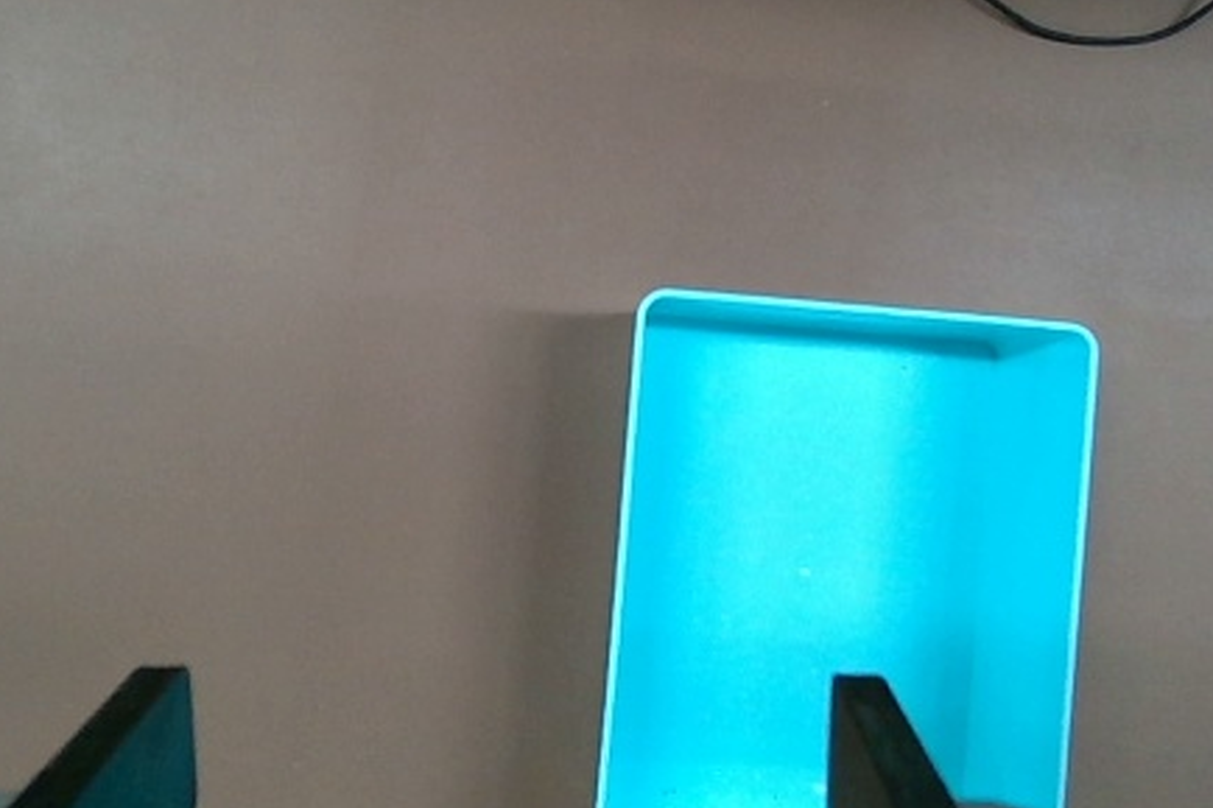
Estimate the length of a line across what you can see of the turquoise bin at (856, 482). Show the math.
Real size ≈ 25.1 cm
Edge pixels: (616, 603), (1075, 642)
Size in the image = √((1075 - 616)² + (642 - 603)²) = 461 px
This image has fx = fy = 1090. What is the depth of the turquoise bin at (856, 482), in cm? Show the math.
Distance from the camera = focal length · real size / size in the image = 1090 · 25.1 / 461 = 59.3 cm
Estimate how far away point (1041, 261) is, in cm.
66.3
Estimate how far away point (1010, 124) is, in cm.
66.4
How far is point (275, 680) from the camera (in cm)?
63.3
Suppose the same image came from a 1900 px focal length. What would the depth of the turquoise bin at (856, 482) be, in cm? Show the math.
Distance from the camera = focal length · real size / size in the image = 1900 · 25.1 / 461 = 103.4 cm
